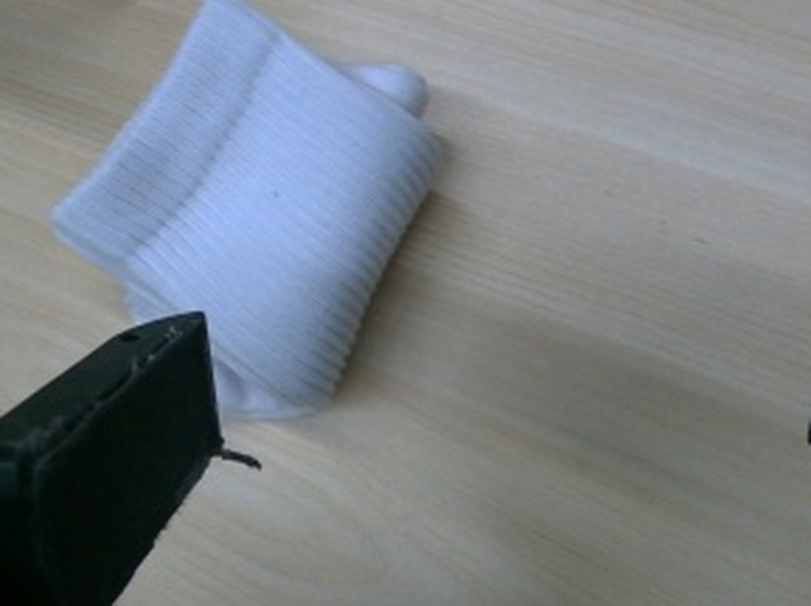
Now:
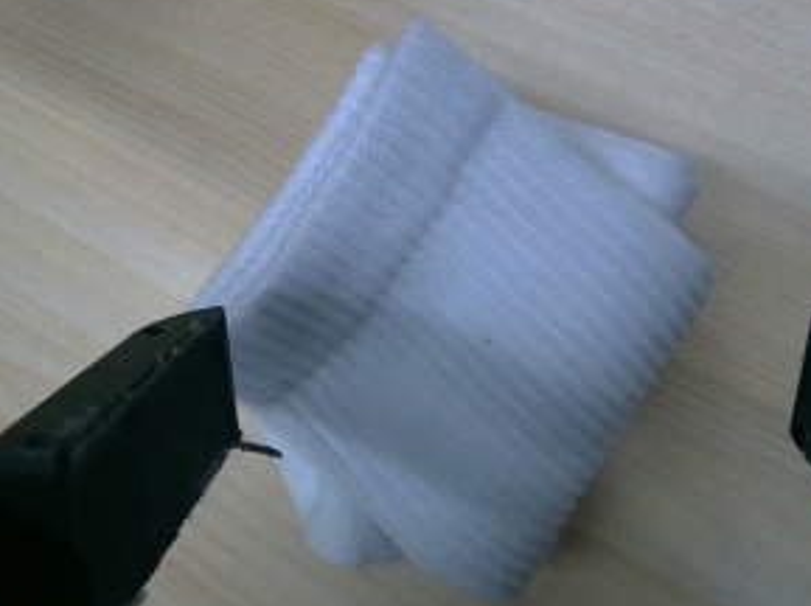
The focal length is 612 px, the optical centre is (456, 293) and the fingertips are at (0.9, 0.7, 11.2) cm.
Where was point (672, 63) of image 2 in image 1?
[428, 33]
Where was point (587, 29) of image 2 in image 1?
[373, 19]
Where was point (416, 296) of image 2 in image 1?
[230, 172]
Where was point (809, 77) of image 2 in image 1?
[521, 32]
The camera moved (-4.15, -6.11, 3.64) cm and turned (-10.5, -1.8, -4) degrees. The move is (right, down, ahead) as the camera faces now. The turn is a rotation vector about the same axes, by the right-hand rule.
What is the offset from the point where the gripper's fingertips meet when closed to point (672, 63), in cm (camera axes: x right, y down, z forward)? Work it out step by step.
Same point in image 1: (428, 33)
Lens distortion: small
Without the rotation = (428, 33) rotated by (10.5, 1.8, 4) degrees = (470, -113)
Parallax in x = 470 - 672 = -202 px
Pixels from centre = 470 - 456 = 14 px
Depth = (focal length * move right - pixels from centre * move ahead) / parallax = (612 * (-4.15) - 14 * 3.64) / (-202) = (-2539.8 - 50.96) / (-202) = -2590.76 / (-202) = 12.8 cm
Right of the camera = (x - centre x) * depth / focal length = (672 - 456) * 12.8 / 612 = 4.5 cm
Down from the camera = (y - centre y) * depth / focal length = (63 - 293) * 12.8 / 612 = -4.8 cm
From the fingertips = (right, down, depth) - fingertips = (4.5, -4.8, 12.8) - (0.9, 0.7, 11.2) = (3.6, -5.5, 1.6) cm
If I closed now, would that point be between the fingertips? no
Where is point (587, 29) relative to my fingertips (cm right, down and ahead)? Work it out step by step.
Same point in image 1: (373, 19)
Lens distortion: small
Without the rotation = (373, 19) rotated by (10.5, 1.8, 4) degrees = (410, -133)
Parallax in x = 410 - 587 = -177 px
Pixels from centre = 410 - 456 = -46 px
Depth = (focal length * move right - pixels from centre * move ahead) / parallax = (612 * (-4.15) - (-46) * 3.64) / (-177) = (-2539.8 - (-167.44)) / (-177) = -2372.36 / (-177) = 13.4 cm
Right of the camera = (x - centre x) * depth / focal length = (587 - 456) * 13.4 / 612 = 2.9 cm
Down from the camera = (y - centre y) * depth / focal length = (29 - 293) * 13.4 / 612 = -5.8 cm
From the fingertips = (right, down, depth) - fingertips = (2.9, -5.8, 13.4) - (0.9, 0.7, 11.2) = (2.0, -6.5, 2.2) cm
If I closed now, would that point be between the fingertips? no
